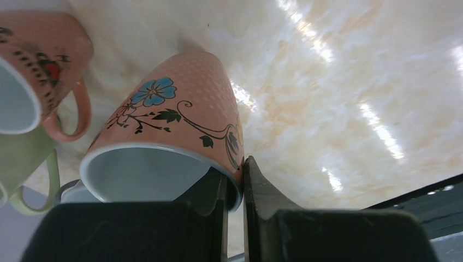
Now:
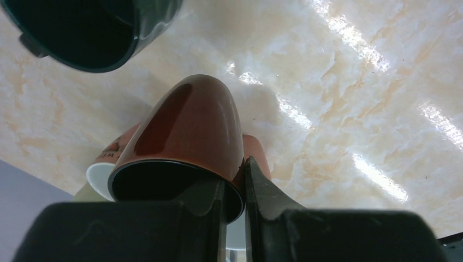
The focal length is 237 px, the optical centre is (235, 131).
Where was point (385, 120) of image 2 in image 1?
[368, 40]
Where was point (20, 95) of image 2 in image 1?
out of view
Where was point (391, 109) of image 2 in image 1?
[377, 24]
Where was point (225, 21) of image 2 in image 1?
out of view
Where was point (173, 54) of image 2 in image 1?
out of view
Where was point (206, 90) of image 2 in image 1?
moved
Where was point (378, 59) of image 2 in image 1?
out of view
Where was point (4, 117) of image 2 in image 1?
out of view
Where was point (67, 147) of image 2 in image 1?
out of view
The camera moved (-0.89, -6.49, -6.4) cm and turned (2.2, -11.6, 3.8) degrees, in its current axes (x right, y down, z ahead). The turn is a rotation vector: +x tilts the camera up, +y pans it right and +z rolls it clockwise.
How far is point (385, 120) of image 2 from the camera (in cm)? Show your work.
Match in image 1: (368, 40)
Lens distortion: small
Corrected for the turn = (368, 40) rotated by (-2.2, 11.6, -3.8) degrees = (430, 26)
Shift in y = 26 - 120 = -94 px
Pixels from centre = 26 - 131 = -105 px
Depth = (focal length * move down - pixels from centre * move ahead) / shift = (237 * (-6.49) - (-105) * (-6.4)) / (-94) = (-1538.13 - 672) / (-94) = -2210.13 / (-94) = 23.5 cm
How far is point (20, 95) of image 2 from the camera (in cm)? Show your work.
Match in image 1: out of view, so can't triangulate
Depth by eye: about 30.0 cm
